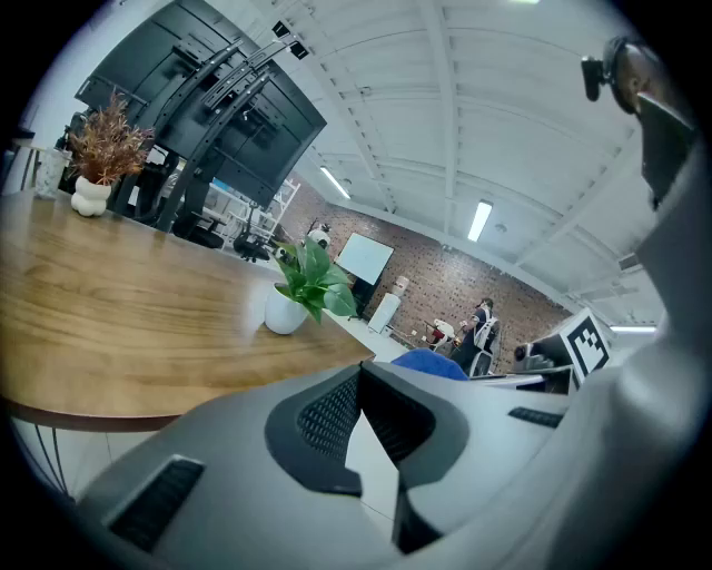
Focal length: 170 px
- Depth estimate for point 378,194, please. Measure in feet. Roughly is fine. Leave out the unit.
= 12
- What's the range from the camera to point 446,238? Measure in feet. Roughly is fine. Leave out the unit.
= 12
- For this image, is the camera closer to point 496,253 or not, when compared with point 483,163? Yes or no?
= no
